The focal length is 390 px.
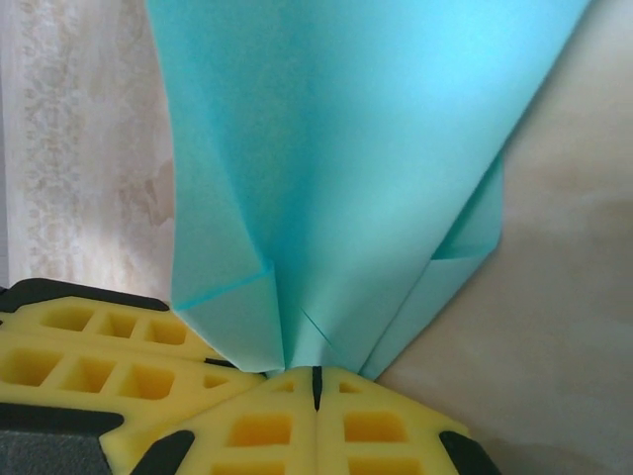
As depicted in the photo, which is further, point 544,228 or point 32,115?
point 32,115

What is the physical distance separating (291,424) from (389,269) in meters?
0.035

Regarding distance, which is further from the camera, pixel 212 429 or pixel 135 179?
pixel 135 179

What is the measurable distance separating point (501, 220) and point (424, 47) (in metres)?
0.033

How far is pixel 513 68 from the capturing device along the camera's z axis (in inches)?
2.41

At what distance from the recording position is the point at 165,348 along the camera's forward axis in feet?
0.311

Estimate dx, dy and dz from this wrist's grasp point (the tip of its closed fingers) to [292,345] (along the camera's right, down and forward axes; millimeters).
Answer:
(-7, -9, 5)

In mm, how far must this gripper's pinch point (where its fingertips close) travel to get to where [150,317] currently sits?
49

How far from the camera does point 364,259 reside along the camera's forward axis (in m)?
0.083

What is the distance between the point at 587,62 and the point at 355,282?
0.055 m

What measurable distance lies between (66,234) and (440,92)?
1.005 ft

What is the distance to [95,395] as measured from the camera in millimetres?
77

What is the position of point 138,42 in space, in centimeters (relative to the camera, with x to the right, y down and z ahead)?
(-8.1, -9.1, 17.6)

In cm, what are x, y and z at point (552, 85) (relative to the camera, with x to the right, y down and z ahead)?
(3.7, -2.5, 6.1)

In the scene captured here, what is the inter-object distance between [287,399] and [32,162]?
1.399 ft

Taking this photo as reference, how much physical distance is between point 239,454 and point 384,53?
0.072m

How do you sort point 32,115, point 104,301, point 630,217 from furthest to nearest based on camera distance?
point 32,115, point 104,301, point 630,217

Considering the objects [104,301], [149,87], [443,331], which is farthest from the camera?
[149,87]

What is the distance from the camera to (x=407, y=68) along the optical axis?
0.228ft

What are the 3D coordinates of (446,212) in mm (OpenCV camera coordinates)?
(24, -5, 71)

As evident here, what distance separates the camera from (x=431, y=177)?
0.235ft

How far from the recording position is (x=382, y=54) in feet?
0.234

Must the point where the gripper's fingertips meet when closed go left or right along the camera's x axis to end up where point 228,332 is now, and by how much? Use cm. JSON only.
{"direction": "left", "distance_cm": 1.9}

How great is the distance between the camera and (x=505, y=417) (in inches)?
2.68

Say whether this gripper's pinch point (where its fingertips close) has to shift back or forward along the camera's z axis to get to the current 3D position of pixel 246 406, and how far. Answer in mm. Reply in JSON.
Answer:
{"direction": "back", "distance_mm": 21}

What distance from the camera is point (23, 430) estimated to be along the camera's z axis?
0.216 ft
